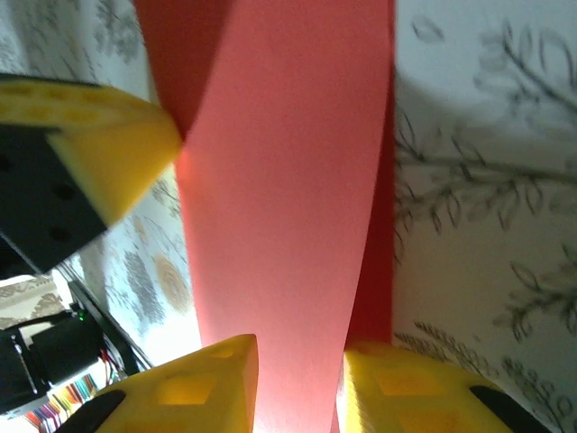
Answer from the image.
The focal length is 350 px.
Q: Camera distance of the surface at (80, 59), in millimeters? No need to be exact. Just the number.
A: 182
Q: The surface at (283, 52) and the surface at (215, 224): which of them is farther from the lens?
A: surface at (215, 224)
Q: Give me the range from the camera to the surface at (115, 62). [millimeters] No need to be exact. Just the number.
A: 153
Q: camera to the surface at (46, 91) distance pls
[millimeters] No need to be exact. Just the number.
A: 122
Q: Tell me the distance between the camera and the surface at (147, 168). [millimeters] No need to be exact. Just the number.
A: 120
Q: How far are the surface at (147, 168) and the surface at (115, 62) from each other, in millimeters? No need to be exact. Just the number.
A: 67
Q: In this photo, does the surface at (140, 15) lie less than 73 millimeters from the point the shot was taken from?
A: No.
